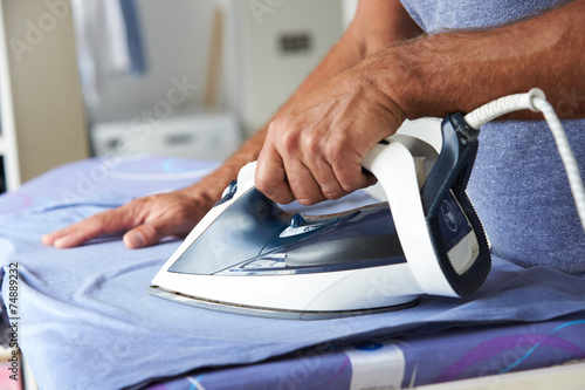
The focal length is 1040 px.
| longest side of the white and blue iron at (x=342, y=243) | 275 millimetres. |
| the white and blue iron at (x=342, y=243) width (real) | 128 millimetres. |
